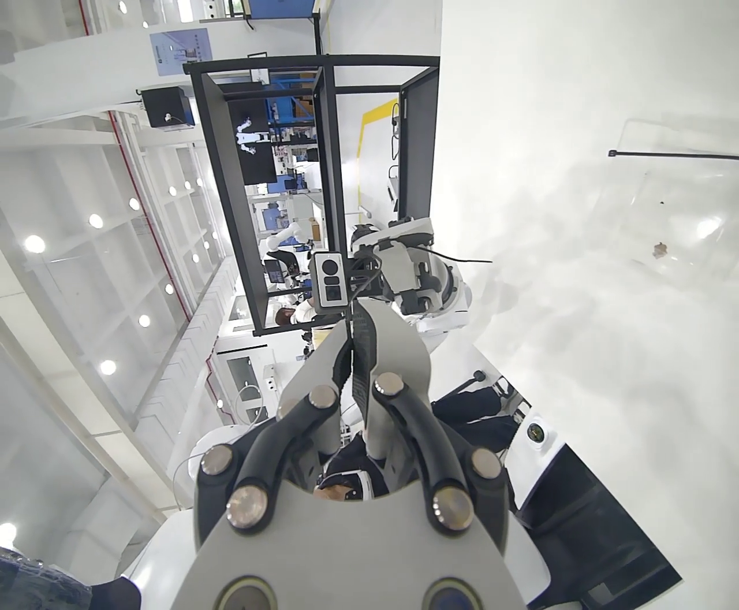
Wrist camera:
Input: In this image, which is closer: the point at (387, 319) or the point at (84, 48)?
Output: point at (387, 319)
Input: From where the camera stands, is the point at (162, 438) or the point at (500, 271) closer?
Output: point at (500, 271)
Input: distance from camera to the point at (364, 167) (metres)?
Output: 3.1
Input: Tell me how far into the scene the point at (372, 369) sits, measured from the camera. I need it in metres.
Output: 0.1
